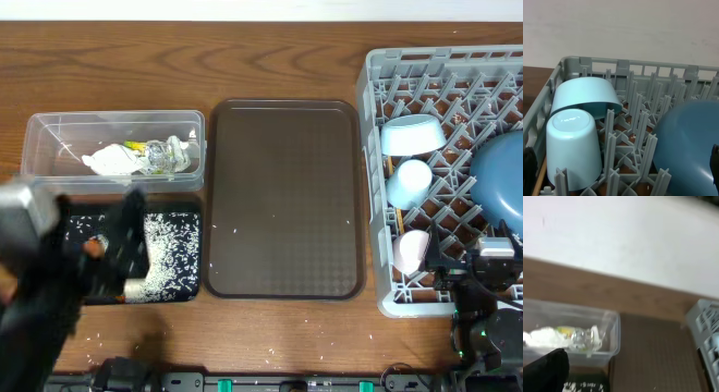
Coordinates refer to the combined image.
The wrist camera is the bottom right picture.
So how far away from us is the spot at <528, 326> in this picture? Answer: 21.2 inches
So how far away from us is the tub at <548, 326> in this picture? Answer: 21.7 inches
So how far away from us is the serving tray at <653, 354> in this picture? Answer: 22.0 inches
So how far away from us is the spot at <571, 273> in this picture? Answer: 29.0 inches
